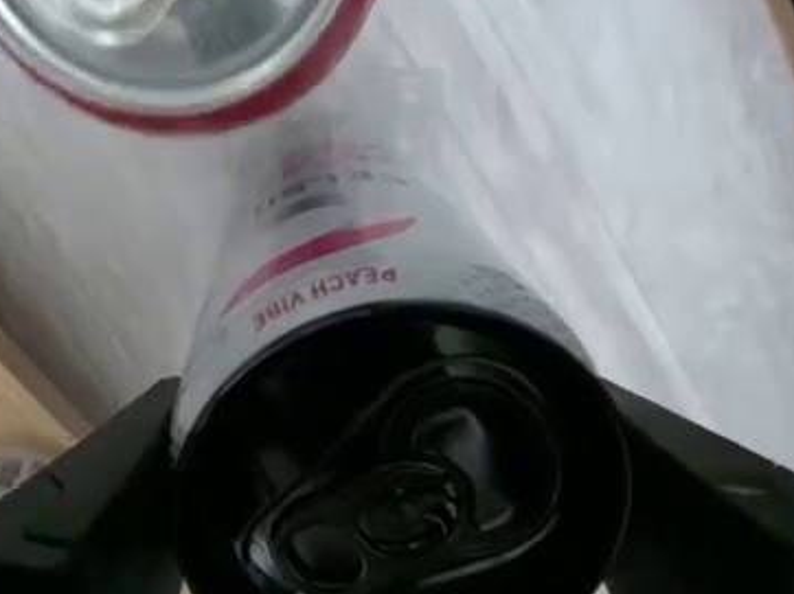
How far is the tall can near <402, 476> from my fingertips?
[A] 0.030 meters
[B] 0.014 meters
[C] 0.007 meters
[A]
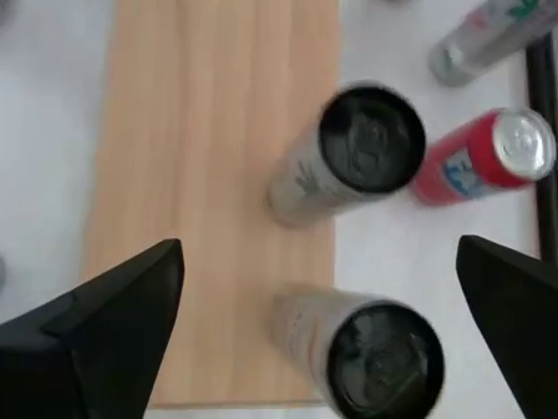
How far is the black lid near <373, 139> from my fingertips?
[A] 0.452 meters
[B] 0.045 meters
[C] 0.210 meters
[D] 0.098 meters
[D]
